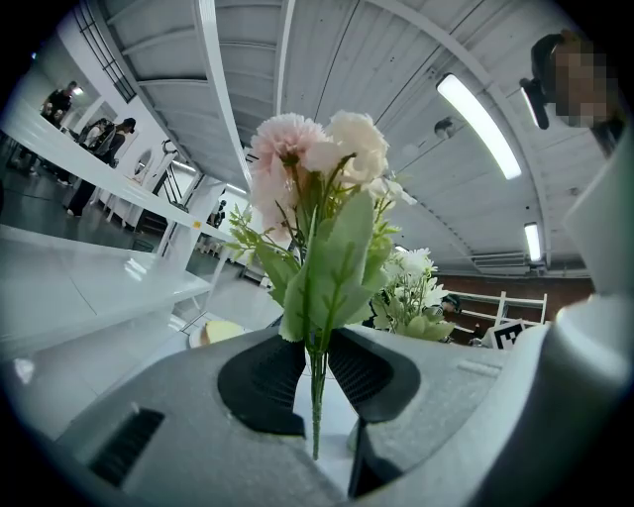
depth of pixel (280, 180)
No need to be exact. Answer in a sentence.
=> The range from the camera to pixel (280, 180) is 4 inches.
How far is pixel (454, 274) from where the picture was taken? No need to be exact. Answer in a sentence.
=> In this image, the depth of pixel (454, 274) is roughly 147 inches.
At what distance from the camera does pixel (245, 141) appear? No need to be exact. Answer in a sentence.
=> From the viewpoint of this photo, pixel (245, 141) is 45 inches away.
